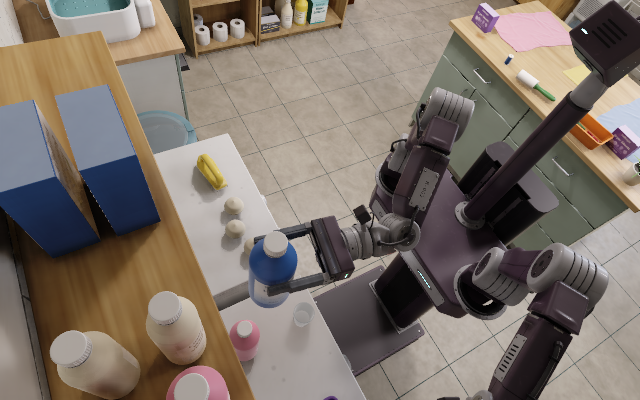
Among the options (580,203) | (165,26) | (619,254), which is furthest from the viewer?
(619,254)

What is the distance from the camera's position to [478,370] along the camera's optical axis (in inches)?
82.96

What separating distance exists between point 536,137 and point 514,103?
1.428 meters

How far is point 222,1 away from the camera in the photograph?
2.727 metres

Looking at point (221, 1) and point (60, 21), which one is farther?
point (221, 1)

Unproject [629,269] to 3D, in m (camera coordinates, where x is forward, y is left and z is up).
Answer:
(2.602, -2.006, -0.450)

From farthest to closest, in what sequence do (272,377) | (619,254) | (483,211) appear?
(619,254) > (272,377) > (483,211)

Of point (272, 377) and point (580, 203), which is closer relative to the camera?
point (272, 377)

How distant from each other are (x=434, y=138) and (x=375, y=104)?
2.382 metres

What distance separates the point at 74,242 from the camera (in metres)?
0.703

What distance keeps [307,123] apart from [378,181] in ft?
5.768

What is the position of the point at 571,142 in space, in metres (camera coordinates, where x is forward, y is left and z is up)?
(1.873, -1.174, 0.268)

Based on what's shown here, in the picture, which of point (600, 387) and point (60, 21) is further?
point (600, 387)

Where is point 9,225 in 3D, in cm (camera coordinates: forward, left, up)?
(71.7, 55.4, -4.6)

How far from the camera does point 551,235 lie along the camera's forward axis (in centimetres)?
218.0

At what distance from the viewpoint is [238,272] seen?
1.300 m

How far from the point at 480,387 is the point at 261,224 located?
150.5 centimetres

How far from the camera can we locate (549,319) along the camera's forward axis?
0.596 m

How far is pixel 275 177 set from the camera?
2.545 m

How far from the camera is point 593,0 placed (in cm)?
359.0

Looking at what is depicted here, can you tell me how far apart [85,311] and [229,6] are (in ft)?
9.732

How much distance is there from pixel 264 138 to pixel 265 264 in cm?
212.5

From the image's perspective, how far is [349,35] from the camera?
3430mm
